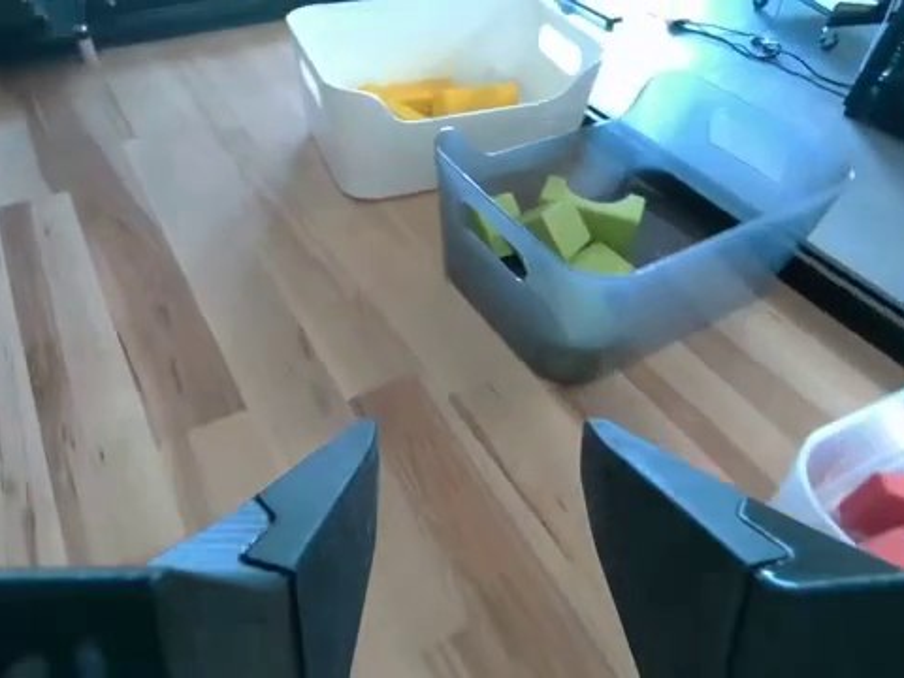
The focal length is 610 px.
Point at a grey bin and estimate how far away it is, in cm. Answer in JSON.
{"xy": [739, 177], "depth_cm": 37.9}
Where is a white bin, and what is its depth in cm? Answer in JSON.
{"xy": [373, 40], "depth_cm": 46.4}
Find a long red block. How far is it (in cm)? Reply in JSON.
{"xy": [897, 547], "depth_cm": 22.6}
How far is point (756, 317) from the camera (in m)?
0.35
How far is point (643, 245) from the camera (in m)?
0.39
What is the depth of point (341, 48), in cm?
45.8
